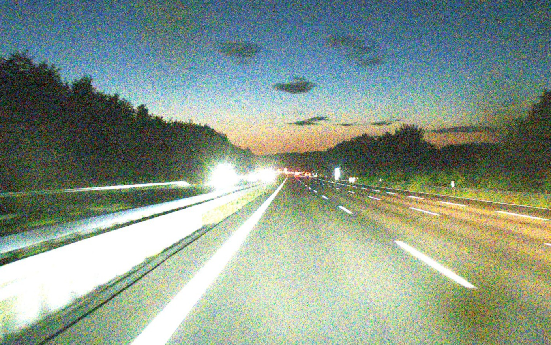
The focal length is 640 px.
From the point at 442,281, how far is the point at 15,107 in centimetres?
6561

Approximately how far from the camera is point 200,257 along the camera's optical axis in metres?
12.1

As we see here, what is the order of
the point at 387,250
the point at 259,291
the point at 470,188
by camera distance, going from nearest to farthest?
1. the point at 259,291
2. the point at 387,250
3. the point at 470,188

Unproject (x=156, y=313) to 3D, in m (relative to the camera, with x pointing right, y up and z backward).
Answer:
(-1.32, -1.49, -7.14)

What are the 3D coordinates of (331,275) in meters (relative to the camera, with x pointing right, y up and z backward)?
(0.88, -1.53, -9.94)

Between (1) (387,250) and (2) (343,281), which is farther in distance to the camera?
(1) (387,250)

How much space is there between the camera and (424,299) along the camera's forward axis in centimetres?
802

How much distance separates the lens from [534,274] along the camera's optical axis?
33.5 feet

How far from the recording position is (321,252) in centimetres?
1316

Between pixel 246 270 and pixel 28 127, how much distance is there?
62351mm

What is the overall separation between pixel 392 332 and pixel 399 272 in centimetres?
427

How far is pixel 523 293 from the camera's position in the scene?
863 cm

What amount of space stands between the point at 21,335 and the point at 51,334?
0.35 meters

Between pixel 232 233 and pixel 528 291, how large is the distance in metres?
9.51

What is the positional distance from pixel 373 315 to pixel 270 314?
1160mm

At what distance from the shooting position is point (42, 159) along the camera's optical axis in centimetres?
6788

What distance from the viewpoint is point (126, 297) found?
8.15 metres

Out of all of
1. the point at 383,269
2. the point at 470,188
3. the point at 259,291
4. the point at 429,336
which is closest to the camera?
the point at 429,336

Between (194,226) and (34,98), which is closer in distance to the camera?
(194,226)

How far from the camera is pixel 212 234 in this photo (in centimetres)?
1698

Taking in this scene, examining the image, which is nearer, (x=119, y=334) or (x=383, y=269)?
(x=119, y=334)

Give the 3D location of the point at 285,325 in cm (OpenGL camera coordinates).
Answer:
(10, -151, -664)

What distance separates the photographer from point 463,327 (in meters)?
6.56
